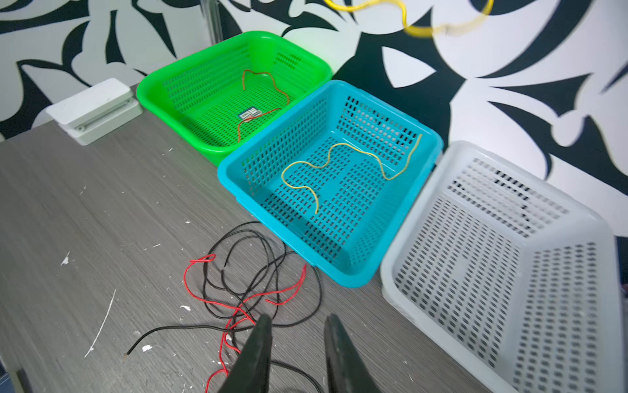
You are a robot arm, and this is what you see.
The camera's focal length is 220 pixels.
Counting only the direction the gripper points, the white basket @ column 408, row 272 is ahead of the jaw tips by 22.4 cm.
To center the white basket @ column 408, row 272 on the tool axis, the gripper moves 18.0 cm to the right and 18.8 cm down.
